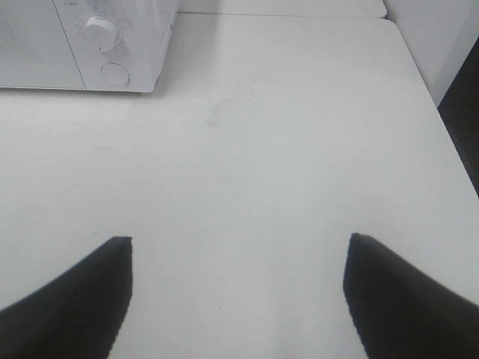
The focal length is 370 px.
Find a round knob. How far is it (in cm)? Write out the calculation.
Location: (103, 34)
Endpoints: (91, 44), (113, 22)
Size in pixels = √((113 - 91)² + (44 - 22)²) = 31 px
True size ≈ 3.5 cm
Distance = focal length · true size / size in pixels = 370 · 3.5 / 31 = 41.8 cm
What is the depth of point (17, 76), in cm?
49.5
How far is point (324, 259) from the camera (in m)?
0.370
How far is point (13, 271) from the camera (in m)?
0.356
